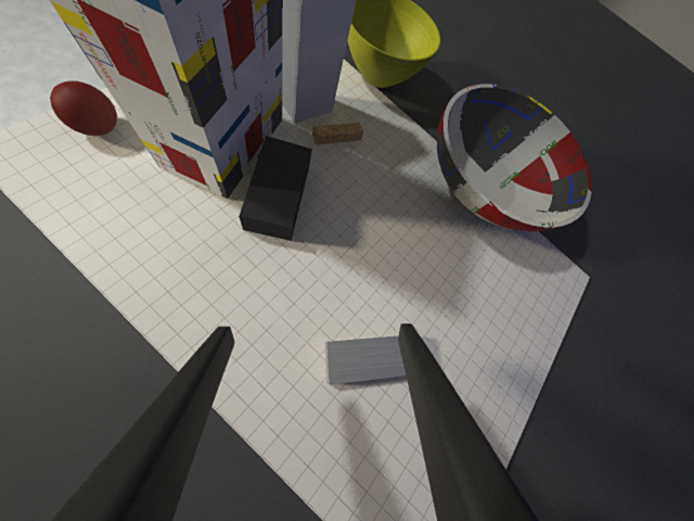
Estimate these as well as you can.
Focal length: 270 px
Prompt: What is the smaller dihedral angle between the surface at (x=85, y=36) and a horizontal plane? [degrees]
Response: about 90 degrees

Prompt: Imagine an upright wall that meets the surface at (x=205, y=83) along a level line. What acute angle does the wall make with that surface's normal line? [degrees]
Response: about 90 degrees

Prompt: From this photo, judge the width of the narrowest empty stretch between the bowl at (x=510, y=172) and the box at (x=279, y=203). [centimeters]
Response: about 12.5cm

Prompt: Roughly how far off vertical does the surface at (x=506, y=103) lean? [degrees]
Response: about 17 degrees

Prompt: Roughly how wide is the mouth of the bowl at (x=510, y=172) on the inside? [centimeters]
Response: about 16.6cm

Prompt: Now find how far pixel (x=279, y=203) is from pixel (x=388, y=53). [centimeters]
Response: about 27.5cm

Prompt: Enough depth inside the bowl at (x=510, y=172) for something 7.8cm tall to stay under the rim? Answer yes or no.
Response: no

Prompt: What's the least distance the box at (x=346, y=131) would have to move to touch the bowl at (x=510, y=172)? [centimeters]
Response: about 7.7cm

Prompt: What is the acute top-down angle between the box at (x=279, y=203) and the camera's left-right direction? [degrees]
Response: about 81 degrees

